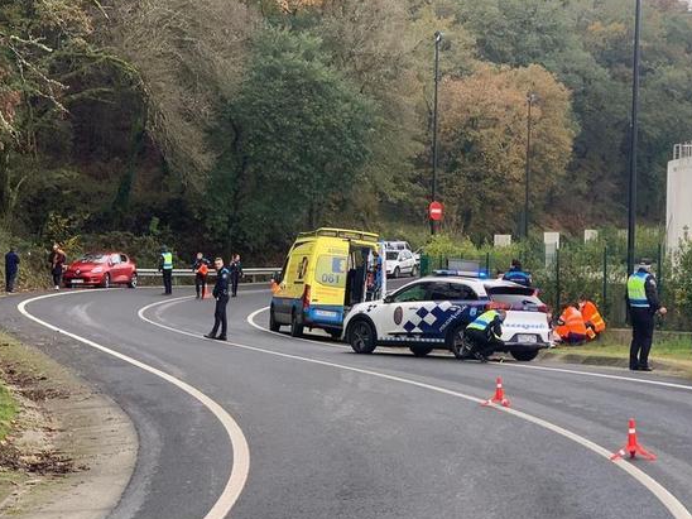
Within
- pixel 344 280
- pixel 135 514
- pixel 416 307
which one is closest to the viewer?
pixel 135 514

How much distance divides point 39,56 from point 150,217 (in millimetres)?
14540

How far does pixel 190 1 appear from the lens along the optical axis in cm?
5056

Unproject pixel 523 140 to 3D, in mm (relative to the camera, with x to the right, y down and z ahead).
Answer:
(10825, -7245, 78416)

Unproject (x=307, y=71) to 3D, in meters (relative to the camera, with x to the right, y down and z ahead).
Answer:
(-1.71, -8.36, 57.43)

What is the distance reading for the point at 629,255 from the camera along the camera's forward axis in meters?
28.2

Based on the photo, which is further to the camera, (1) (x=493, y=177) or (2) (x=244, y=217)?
(1) (x=493, y=177)

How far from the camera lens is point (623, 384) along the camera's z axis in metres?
19.0

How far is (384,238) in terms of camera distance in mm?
72535

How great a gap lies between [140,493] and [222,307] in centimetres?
1774

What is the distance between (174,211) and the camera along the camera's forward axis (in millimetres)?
64082

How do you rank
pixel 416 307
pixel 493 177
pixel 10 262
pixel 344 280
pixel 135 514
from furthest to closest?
pixel 493 177 → pixel 10 262 → pixel 344 280 → pixel 416 307 → pixel 135 514

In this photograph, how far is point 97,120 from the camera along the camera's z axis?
2560 inches

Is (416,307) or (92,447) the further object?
(416,307)

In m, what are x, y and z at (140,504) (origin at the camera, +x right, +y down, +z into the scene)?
(-1.65, 1.97, 10.44)

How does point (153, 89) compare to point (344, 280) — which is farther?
point (153, 89)

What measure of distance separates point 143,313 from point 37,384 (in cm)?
1733

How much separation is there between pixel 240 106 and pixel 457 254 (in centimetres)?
1771

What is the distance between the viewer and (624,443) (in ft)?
42.4

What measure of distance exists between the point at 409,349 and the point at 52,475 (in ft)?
52.2

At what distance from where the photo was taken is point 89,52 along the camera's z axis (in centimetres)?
4522

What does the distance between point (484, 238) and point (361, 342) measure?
172 ft

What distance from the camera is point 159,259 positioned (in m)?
58.4
